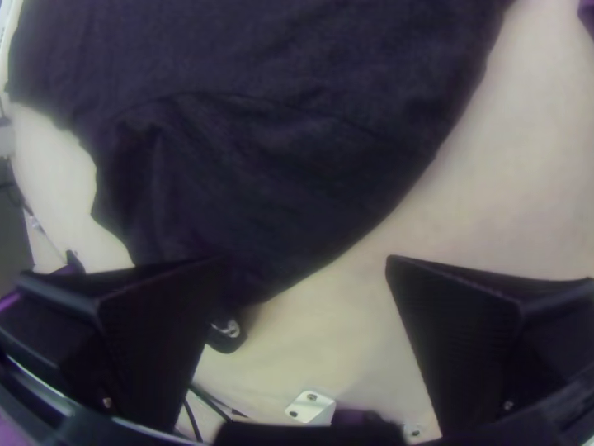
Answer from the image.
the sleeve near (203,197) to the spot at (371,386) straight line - 17.2 cm.
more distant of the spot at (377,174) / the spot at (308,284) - The spot at (308,284).
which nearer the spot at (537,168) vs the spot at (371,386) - The spot at (537,168).
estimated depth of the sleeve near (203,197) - 16.2 cm.
